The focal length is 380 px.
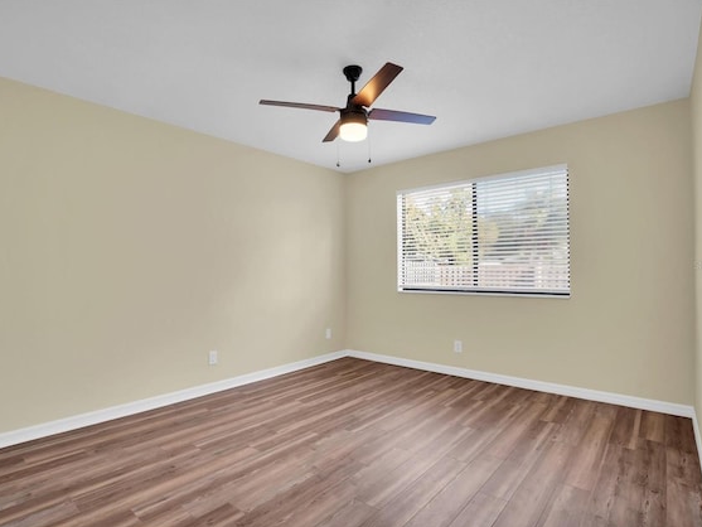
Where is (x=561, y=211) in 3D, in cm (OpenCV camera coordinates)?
(208, -52, 387)

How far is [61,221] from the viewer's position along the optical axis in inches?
114

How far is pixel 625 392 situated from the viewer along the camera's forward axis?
3486mm

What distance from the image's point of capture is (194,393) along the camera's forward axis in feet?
12.2

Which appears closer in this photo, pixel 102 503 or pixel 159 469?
pixel 102 503

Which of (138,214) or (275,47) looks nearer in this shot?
(275,47)

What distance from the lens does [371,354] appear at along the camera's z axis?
5.29 meters

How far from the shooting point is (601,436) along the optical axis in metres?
2.87

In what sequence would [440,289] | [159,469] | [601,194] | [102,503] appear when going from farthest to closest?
[440,289] > [601,194] > [159,469] > [102,503]

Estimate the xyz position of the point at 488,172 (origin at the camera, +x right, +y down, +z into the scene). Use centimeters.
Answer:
(151, -101, 429)

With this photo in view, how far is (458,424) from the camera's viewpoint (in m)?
3.09

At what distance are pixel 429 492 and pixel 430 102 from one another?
2.84m

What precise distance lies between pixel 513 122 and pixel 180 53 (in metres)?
2.97

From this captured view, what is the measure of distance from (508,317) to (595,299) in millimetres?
808

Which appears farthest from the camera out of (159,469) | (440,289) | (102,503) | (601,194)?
(440,289)

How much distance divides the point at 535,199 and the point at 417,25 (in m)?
2.45

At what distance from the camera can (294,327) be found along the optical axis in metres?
4.77

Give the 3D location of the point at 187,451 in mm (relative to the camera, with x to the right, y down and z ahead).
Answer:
(-1128, 1297, 2577)

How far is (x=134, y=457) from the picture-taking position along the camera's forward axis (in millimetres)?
2495

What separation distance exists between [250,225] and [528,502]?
137 inches

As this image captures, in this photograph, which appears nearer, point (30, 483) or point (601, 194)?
point (30, 483)

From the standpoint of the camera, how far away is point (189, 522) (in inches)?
72.4

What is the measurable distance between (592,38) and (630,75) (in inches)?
28.5
